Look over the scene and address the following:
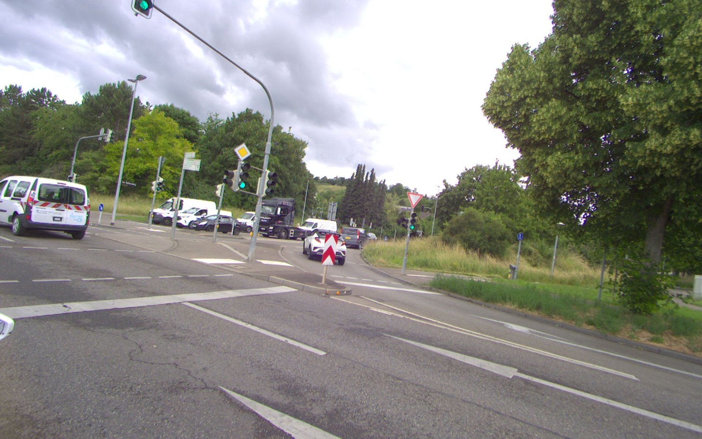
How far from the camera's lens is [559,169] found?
9317 mm

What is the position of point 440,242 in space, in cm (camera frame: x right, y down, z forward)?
(670, 95, 2741)

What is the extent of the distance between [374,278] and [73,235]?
1049cm

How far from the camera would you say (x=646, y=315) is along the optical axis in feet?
30.6

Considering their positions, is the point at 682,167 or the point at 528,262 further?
the point at 528,262

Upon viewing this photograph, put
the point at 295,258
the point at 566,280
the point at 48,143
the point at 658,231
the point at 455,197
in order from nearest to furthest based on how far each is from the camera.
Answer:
the point at 658,231
the point at 295,258
the point at 566,280
the point at 455,197
the point at 48,143

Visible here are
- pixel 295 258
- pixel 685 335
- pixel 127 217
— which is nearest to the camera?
pixel 685 335

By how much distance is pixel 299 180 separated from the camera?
6667 centimetres

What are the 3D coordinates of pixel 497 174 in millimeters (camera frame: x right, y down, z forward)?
(14236, -5206, 35486)

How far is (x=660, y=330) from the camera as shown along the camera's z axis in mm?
9036

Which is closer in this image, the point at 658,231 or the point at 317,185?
the point at 658,231

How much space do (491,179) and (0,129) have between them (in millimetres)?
69053

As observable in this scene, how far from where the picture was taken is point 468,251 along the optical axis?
26.0m

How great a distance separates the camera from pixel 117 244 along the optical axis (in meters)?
12.3

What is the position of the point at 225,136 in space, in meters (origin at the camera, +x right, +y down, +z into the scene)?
(-20.44, -14.39, 57.94)

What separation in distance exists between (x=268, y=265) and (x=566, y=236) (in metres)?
10.1

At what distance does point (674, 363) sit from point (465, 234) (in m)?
19.1

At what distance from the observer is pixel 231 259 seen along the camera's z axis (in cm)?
1257

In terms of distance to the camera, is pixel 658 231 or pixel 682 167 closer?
pixel 682 167

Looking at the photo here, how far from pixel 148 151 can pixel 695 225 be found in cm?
5082

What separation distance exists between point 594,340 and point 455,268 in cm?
1388

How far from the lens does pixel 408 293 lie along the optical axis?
37.9ft

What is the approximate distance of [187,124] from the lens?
6312 cm
